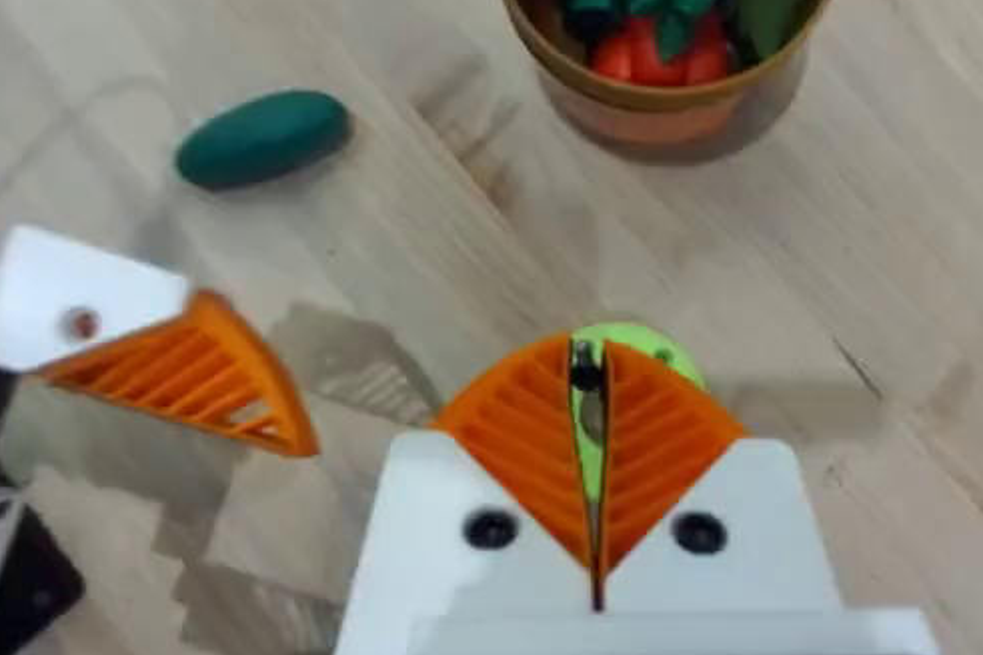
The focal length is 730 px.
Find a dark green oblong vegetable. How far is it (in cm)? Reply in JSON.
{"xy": [263, 137], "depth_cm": 35.8}
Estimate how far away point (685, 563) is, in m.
0.12
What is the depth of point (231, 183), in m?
0.38
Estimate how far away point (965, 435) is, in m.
0.37
